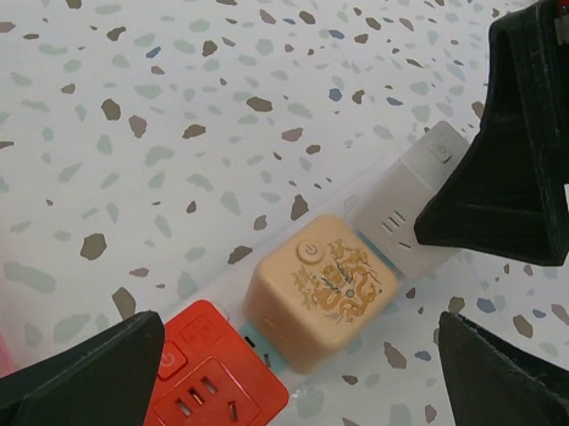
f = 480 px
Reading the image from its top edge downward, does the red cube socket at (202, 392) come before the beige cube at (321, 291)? no
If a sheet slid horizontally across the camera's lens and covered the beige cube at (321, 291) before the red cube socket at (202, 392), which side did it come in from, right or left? right
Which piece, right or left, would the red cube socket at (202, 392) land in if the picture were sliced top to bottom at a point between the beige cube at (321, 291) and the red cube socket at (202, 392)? left
